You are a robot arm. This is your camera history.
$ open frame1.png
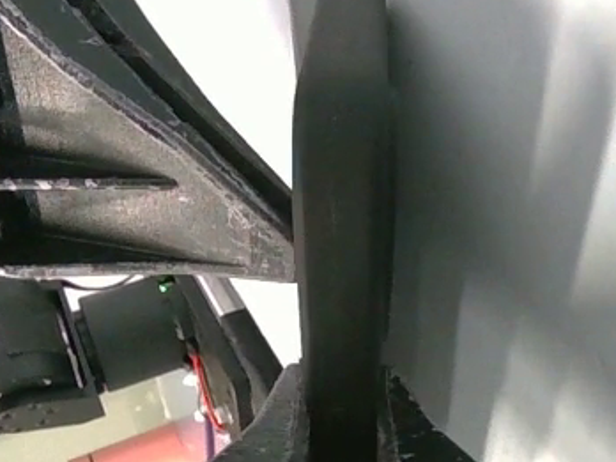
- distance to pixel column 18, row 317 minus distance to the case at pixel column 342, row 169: 30 cm
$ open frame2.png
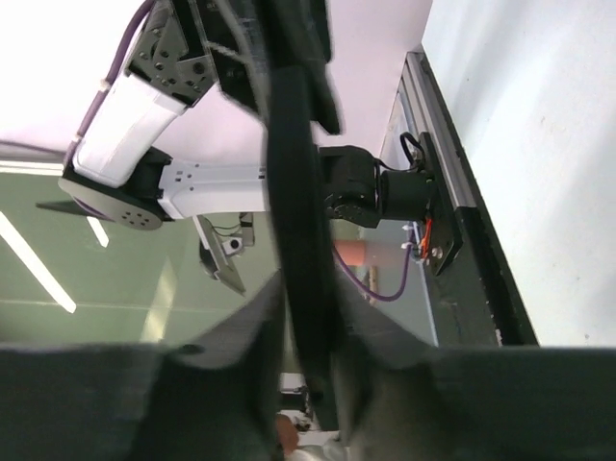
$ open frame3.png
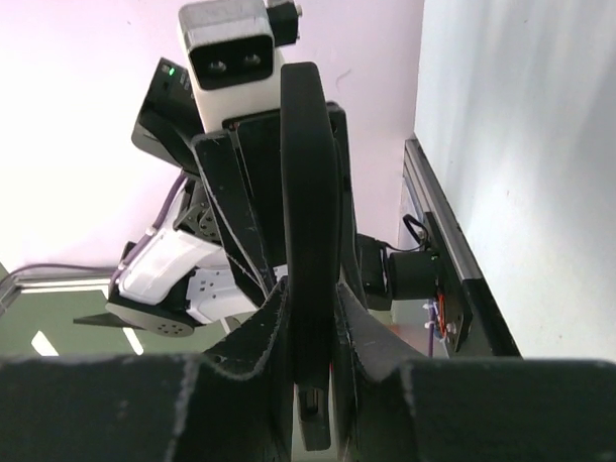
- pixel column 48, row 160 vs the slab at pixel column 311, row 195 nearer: the slab at pixel column 311, row 195
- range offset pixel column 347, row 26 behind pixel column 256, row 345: 53 cm
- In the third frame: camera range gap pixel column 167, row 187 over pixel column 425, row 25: 24 cm
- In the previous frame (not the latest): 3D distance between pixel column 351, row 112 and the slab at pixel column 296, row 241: 69 cm
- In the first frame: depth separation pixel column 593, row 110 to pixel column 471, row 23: 2 cm
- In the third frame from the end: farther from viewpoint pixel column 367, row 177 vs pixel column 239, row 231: pixel column 239, row 231
